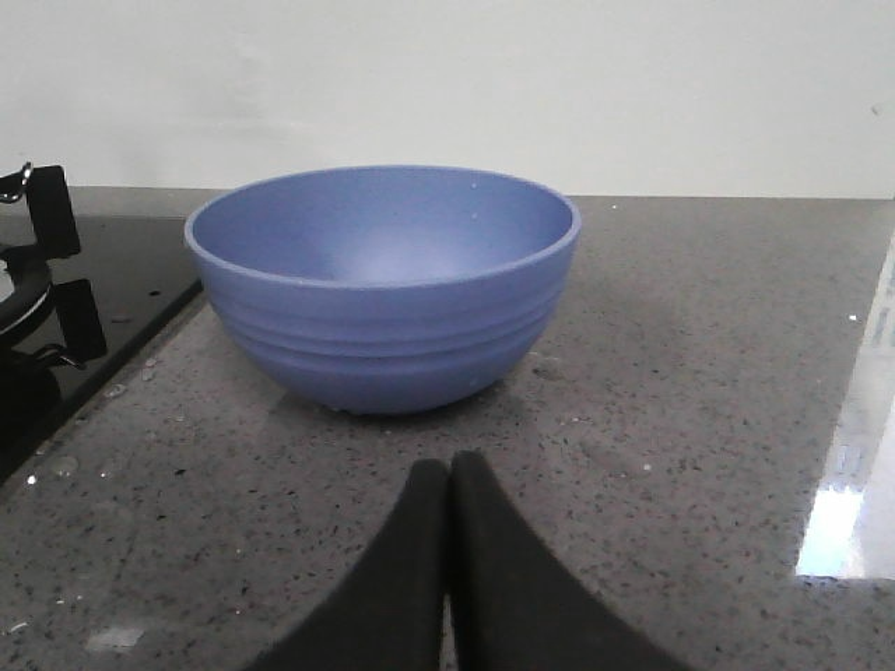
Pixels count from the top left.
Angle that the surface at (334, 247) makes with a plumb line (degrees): 19
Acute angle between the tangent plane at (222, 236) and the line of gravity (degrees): 22
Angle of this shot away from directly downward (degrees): 63
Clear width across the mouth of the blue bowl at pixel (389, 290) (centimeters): 14.6
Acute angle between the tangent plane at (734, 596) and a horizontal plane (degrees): 0
